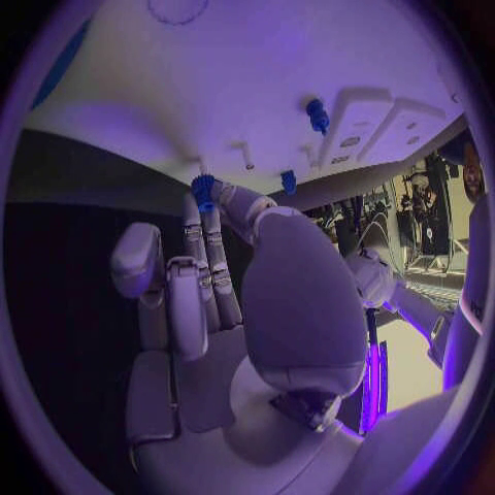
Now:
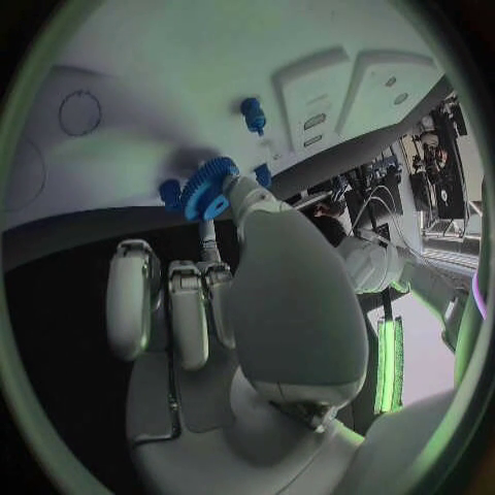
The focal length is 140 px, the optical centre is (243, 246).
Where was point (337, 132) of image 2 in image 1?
[358, 158]
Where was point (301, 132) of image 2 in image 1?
[337, 148]
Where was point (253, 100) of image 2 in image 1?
[321, 103]
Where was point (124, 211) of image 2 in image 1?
[144, 173]
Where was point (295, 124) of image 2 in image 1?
[337, 139]
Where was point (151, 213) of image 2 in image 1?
[169, 189]
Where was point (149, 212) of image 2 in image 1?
[167, 187]
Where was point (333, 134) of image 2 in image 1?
[355, 159]
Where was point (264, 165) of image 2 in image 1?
[290, 172]
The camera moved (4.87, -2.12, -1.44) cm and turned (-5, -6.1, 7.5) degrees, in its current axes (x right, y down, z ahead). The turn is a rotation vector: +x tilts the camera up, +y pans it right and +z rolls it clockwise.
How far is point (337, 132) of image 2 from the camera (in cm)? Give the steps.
In image 1: (358, 158)
Lens distortion: too large to triangulate
Depth by eye ≈ 13.8 cm
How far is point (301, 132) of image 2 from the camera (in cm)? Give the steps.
In image 1: (337, 148)
Lens distortion: too large to triangulate
Depth by eye ≈ 12.4 cm
